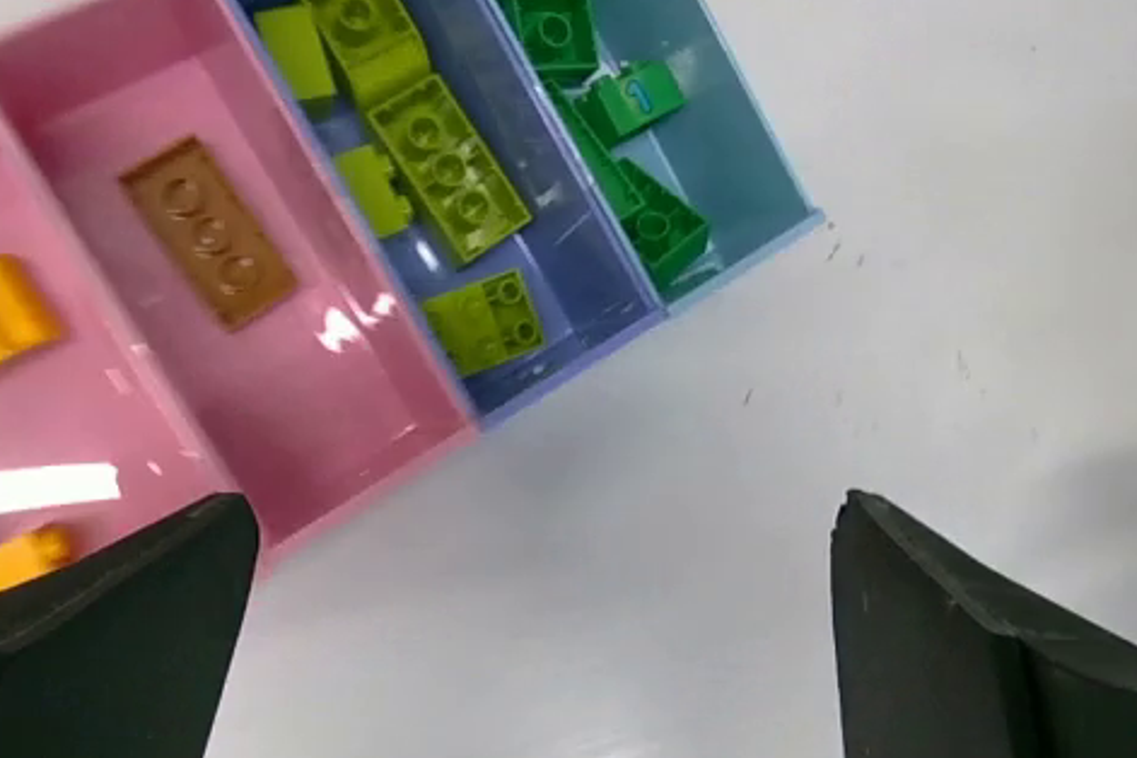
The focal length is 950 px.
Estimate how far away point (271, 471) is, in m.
0.34
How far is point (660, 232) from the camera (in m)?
0.37
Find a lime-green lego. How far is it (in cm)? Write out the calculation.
Position in the image: (464, 196)
Edges: (401, 95), (496, 244)
Size in pixels = √((496 − 401)² + (244 − 95)²) = 177 px
Actual size ≈ 6.3 cm
Depth = focal length × actual size / size in pixels = 950 × 6.3 / 177 = 33.8 cm
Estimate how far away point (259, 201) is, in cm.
34.4
